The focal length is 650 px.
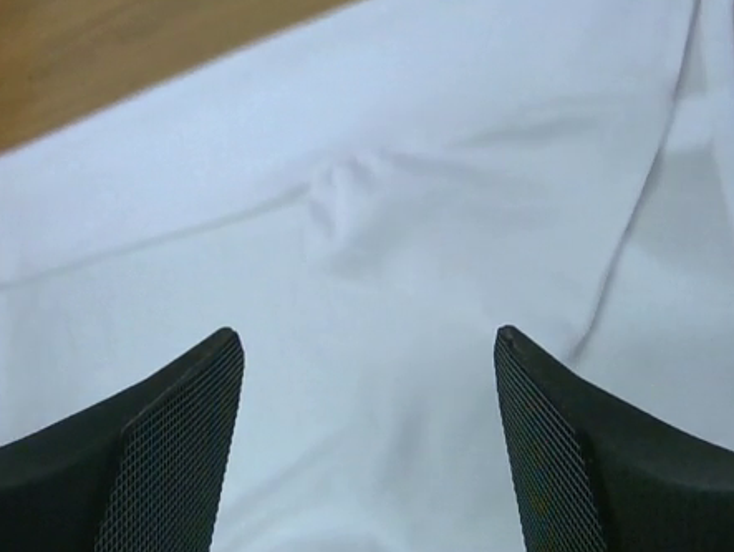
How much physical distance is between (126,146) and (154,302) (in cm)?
11.7

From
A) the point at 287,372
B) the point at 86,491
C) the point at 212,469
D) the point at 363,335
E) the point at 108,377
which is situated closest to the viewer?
the point at 86,491

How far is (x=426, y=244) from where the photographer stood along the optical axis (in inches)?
13.29

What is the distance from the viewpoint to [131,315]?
45.9 centimetres

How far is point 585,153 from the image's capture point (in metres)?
0.298

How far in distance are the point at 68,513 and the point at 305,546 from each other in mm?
329

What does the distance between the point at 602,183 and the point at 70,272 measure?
391mm

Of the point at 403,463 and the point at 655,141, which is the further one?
the point at 403,463

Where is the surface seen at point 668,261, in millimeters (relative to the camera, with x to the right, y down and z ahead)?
(132, -6, 278)

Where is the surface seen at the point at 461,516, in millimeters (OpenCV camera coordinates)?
(48, 121, 329)

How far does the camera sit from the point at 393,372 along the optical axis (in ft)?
1.142

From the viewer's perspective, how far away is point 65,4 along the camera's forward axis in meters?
0.518

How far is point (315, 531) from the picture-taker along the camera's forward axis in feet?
1.228

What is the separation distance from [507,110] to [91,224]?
0.324 m

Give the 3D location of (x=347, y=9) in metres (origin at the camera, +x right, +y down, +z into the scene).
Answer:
(-0.012, -0.156, 0.375)

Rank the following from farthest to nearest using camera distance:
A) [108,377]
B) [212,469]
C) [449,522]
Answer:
[108,377] → [449,522] → [212,469]

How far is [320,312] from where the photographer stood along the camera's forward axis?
0.374 meters

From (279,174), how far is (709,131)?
9.24 inches

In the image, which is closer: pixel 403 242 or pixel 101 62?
pixel 403 242

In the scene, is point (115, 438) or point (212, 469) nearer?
point (115, 438)

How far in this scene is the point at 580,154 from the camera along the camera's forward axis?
0.981 ft

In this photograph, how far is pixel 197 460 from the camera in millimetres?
119

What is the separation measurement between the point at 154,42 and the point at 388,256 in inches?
9.87
